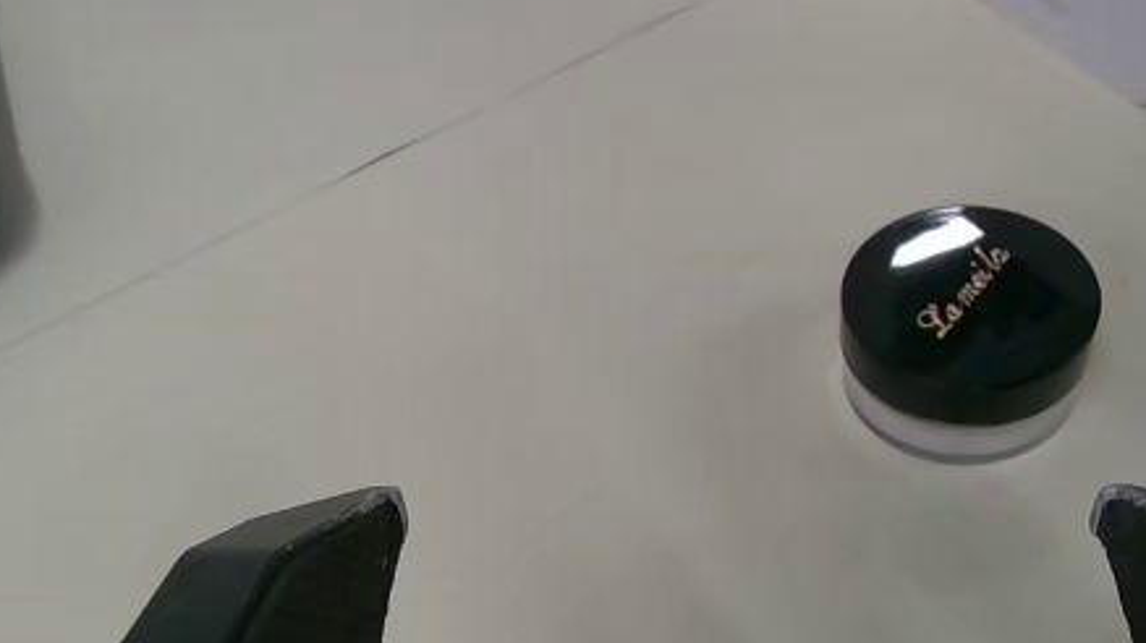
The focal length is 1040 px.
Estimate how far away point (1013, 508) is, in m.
0.212
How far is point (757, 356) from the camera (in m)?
0.245
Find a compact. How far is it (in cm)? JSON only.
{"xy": [969, 301], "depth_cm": 21.3}
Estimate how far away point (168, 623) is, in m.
0.067
